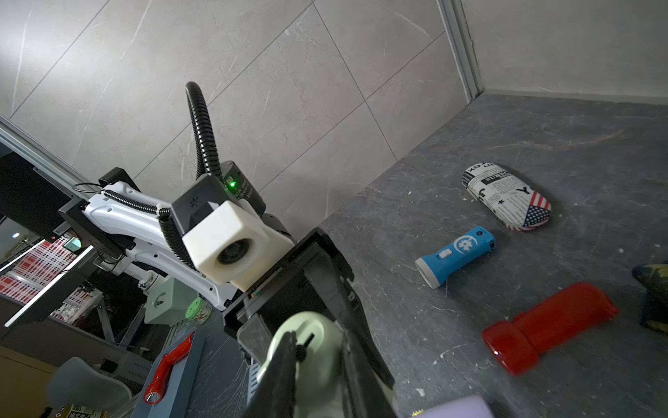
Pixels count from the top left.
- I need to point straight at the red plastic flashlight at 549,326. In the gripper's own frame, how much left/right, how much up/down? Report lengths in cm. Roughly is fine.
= 24 right; 13 down
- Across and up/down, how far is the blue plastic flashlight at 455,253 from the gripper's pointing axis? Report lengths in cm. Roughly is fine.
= 20 right; 13 down
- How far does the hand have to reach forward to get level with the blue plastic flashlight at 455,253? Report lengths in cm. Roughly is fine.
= 23
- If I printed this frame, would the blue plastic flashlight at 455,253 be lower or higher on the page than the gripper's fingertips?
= Higher.
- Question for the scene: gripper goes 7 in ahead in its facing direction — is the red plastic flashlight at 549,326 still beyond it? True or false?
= False.
